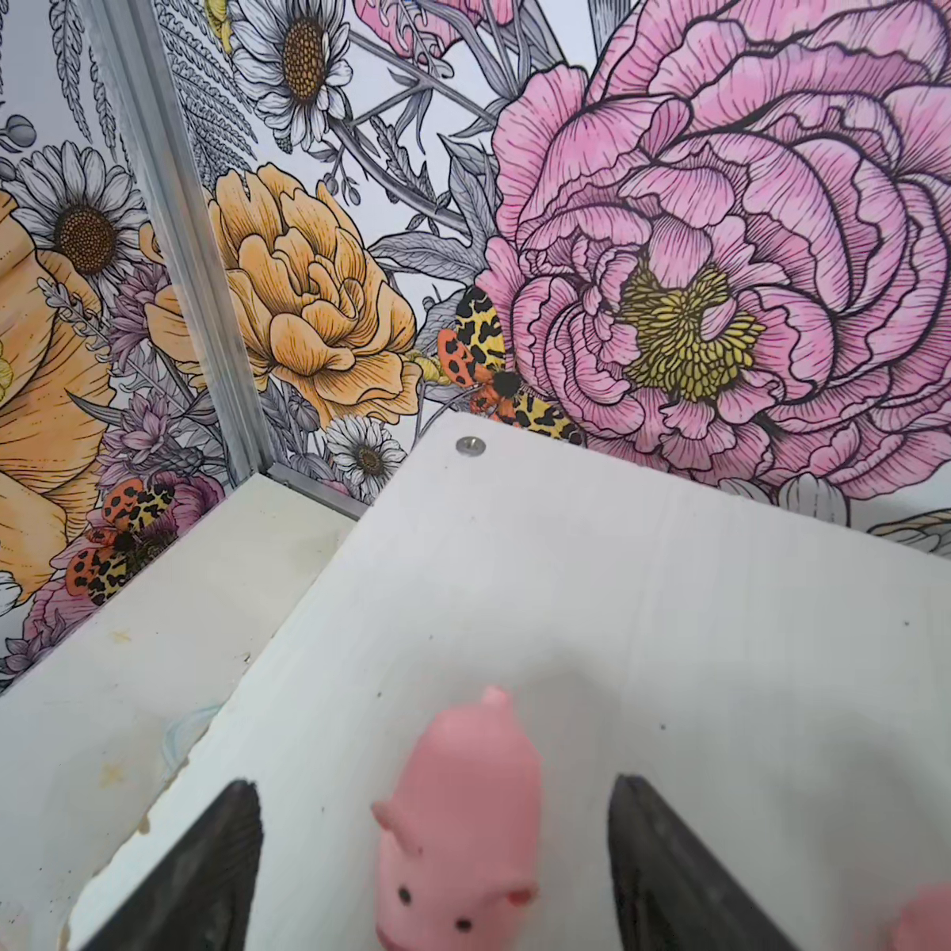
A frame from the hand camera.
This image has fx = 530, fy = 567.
### how far is the pig at 458,830 off the gripper centerline, left or right?
0.2 in to the right

